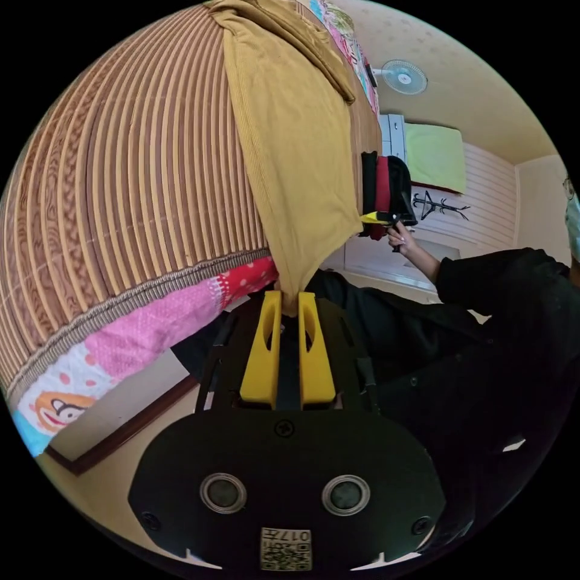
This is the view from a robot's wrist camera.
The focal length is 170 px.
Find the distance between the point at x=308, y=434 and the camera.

The camera is 0.045 m from the point at x=308, y=434.

